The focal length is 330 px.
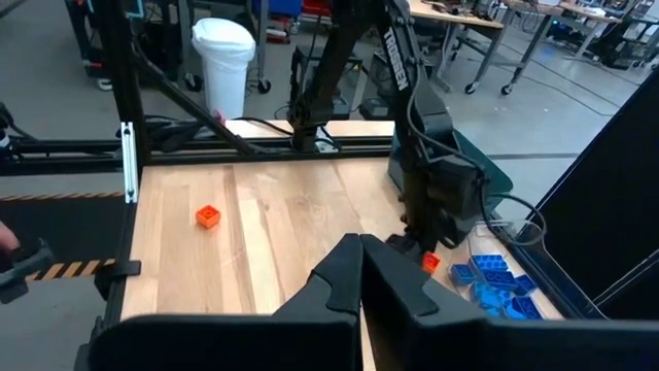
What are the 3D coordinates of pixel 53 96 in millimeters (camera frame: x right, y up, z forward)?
(-1861, 610, 2215)

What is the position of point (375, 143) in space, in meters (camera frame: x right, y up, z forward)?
(0.121, 0.119, 0.912)

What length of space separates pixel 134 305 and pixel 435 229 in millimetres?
458

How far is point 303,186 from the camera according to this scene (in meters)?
0.745

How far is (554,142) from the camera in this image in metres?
3.081

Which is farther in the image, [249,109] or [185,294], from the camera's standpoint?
[249,109]

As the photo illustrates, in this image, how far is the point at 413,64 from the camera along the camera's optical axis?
1.573ft

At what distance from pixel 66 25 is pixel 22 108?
62.33 inches

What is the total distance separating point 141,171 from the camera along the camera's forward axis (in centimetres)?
67.9

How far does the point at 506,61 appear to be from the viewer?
3.637m

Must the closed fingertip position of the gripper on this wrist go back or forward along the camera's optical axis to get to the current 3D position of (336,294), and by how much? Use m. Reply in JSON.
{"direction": "back", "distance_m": 0.044}

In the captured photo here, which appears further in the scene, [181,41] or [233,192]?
[181,41]

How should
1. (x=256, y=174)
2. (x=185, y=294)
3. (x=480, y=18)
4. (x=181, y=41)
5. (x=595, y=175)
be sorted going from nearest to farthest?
(x=185, y=294)
(x=256, y=174)
(x=595, y=175)
(x=181, y=41)
(x=480, y=18)

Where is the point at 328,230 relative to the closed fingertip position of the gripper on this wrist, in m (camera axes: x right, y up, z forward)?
(-0.014, -0.065, 0.550)

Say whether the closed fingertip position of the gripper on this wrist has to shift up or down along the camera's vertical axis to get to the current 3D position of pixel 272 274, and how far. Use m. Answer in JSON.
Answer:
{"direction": "down", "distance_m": 0.127}

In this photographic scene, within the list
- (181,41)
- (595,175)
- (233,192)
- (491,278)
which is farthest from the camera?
(181,41)

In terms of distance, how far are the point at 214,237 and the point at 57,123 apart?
6.863 feet

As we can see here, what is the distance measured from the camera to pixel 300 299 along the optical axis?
63 mm

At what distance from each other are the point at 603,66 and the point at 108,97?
21.486ft

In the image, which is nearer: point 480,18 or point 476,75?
point 480,18

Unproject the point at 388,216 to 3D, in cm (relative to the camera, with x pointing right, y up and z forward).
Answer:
(12.4, -6.3, 71.9)

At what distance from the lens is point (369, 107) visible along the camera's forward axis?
267.6 cm

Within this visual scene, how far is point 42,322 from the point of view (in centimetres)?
120.6

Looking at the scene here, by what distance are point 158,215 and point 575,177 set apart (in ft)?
5.637

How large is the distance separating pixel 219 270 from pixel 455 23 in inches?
139.65

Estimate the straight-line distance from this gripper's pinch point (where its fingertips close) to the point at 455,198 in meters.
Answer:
0.372

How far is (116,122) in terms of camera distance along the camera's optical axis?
2129mm
